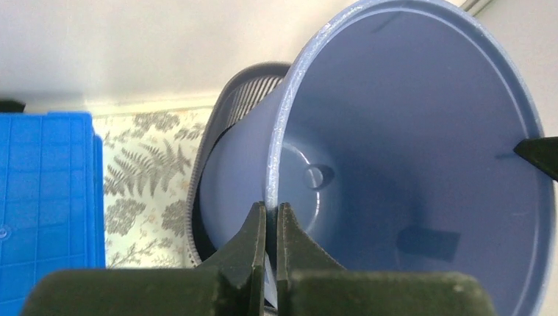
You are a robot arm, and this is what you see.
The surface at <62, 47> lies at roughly 42.3 cm from the camera.
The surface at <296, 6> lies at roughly 48.6 cm from the camera.
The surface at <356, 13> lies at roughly 17.5 cm from the camera.
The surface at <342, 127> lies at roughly 31.9 cm from the camera.
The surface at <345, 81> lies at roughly 26.4 cm from the camera.
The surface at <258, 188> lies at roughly 14.4 cm from the camera.
